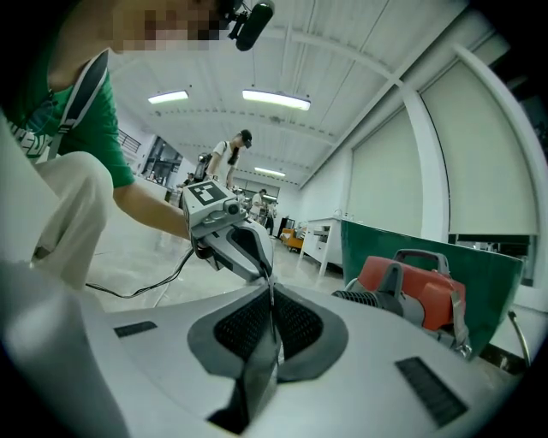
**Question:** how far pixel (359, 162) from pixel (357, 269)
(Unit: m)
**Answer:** ~2.38 m.

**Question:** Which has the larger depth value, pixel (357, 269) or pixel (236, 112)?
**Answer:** Pixel (236, 112).

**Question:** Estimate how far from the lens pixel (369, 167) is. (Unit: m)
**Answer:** ~1.82 m.

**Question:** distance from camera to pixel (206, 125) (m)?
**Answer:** ~3.03 m.

